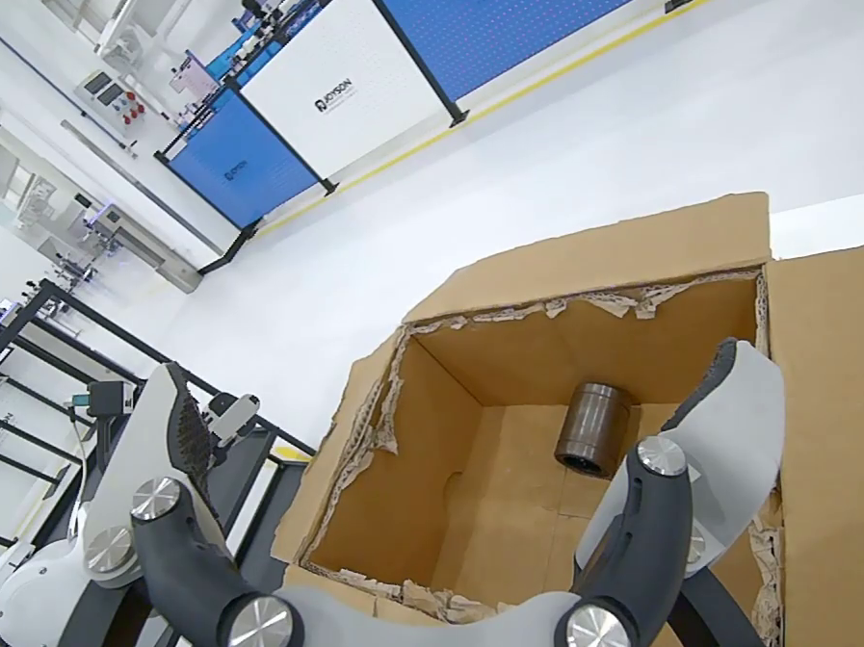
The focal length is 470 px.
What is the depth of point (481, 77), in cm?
289.7
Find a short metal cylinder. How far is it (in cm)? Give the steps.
Position in the image: (598, 418)
Opposite edges: (564, 419), (623, 438)
Apparent size = √((623 - 564)² + (438 - 419)²) = 62 px
Actual size ≈ 5.3 cm
Distance from the camera = focal length · actual size / apparent size = 470 · 5.3 / 62 = 40.2 cm
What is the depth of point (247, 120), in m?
3.671
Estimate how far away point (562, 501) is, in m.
0.418
